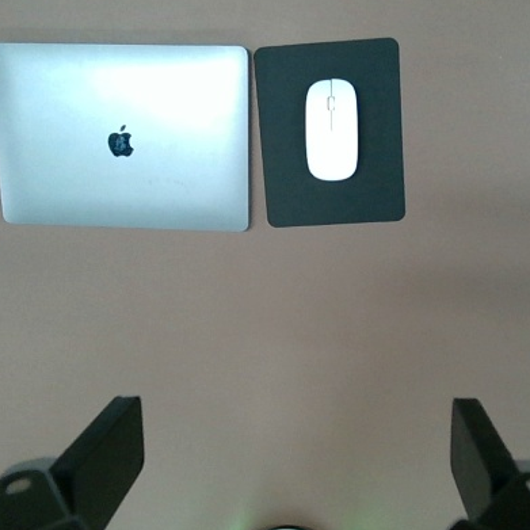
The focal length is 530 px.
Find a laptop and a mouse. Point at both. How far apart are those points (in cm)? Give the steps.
Laptop: pixel (119, 137), depth ≈ 61.5 cm
Mouse: pixel (331, 129), depth ≈ 59.2 cm
Offset in the image plane ≈ 24.8 cm
Depth offset = 61.5 - 59.2 = 2.3 cm
Straight-line distance = √(offset in the image plane² + depth offset²) = √(24.8² + 2.3²) = 24.9 cm
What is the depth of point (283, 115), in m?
0.609
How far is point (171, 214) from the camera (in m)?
0.632
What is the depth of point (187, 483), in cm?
70.7
